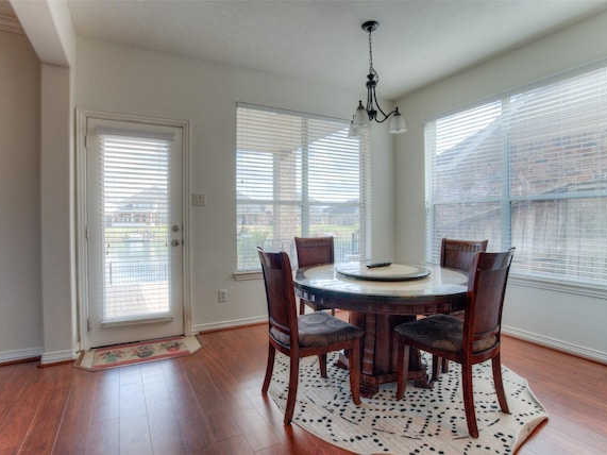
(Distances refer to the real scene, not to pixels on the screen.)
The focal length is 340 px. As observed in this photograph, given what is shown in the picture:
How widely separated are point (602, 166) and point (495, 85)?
45.6 inches

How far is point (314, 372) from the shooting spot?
2339mm

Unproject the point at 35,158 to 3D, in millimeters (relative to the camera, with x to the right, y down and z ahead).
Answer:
(-2045, -523, 2480)

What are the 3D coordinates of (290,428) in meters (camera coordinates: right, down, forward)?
(-0.07, 1.02, 1.71)

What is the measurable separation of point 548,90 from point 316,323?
8.96 ft

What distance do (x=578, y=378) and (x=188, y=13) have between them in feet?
12.1

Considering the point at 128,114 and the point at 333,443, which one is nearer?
the point at 333,443

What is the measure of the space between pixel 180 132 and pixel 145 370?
1997mm

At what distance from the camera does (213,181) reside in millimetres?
3153

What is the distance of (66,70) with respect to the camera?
2404 mm

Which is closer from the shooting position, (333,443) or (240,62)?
(333,443)

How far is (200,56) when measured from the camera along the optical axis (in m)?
3.05

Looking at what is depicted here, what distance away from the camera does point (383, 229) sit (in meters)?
4.24

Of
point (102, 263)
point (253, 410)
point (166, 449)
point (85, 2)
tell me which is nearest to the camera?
point (166, 449)

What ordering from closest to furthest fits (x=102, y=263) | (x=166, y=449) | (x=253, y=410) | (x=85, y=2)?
1. (x=166, y=449)
2. (x=253, y=410)
3. (x=85, y=2)
4. (x=102, y=263)

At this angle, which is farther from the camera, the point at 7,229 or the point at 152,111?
the point at 152,111

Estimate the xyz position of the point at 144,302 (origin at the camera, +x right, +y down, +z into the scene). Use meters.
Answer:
(-1.39, 0.66, 2.88)

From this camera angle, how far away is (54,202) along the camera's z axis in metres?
2.39

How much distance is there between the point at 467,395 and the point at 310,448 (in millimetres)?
793

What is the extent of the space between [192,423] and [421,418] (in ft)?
3.96

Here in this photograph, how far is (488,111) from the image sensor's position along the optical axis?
3298 millimetres

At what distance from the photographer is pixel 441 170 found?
12.4ft

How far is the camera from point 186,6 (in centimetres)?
233
